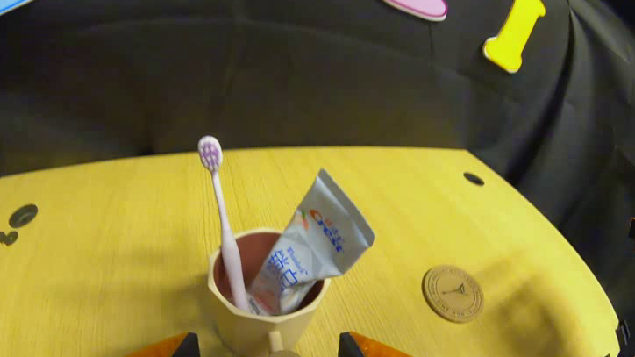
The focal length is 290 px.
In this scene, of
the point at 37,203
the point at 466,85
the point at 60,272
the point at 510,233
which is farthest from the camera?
the point at 466,85

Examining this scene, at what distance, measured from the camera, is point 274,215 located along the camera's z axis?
337 millimetres

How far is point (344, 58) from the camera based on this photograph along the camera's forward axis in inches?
14.22

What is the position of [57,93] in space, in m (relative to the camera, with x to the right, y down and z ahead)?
(-0.313, -0.142, 0.224)

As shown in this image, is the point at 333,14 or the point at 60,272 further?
the point at 333,14

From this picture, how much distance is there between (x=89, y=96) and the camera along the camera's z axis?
254 mm

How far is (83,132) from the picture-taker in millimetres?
284

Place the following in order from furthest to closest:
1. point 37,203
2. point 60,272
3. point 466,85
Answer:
point 466,85
point 37,203
point 60,272

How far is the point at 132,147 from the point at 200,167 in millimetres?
110

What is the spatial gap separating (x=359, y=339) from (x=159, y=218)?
10.55 inches

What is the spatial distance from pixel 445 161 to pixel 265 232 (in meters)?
0.54

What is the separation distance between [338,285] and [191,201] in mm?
211

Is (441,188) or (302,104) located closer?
(302,104)

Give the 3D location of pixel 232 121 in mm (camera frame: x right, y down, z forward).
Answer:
(-115, -93, 375)

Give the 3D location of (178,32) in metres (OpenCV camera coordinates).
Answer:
(-0.146, -0.197, 0.254)

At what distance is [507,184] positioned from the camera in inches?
24.13

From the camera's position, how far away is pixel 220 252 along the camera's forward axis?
166 millimetres

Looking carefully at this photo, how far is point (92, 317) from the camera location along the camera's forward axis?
158 millimetres

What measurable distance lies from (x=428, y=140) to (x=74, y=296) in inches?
26.32

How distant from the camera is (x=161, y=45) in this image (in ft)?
0.84

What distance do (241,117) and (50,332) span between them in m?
0.38

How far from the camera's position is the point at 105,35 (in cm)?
21.2
